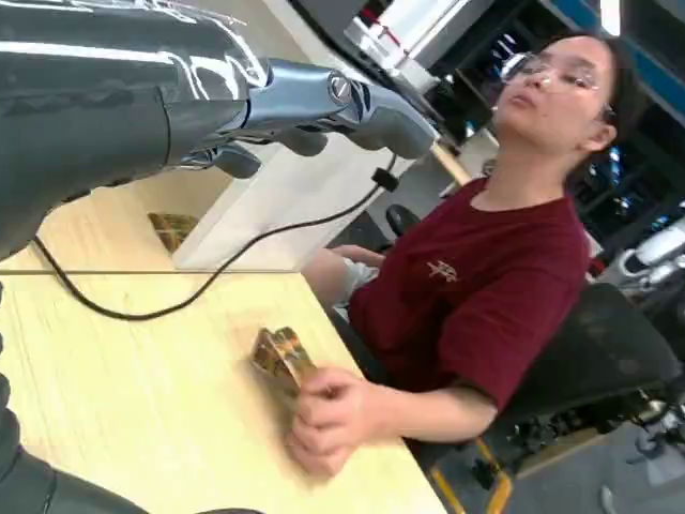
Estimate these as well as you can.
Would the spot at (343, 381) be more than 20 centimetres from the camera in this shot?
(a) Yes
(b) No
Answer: a
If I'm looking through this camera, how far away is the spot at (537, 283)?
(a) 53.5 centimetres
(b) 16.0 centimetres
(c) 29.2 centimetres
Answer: a
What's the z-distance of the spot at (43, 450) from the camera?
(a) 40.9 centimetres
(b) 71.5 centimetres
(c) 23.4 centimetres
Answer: c
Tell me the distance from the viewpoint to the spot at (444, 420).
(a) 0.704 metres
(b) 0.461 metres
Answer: b
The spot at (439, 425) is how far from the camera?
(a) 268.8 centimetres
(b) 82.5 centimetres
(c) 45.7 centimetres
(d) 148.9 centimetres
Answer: c
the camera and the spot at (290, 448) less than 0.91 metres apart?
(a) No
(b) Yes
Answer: b
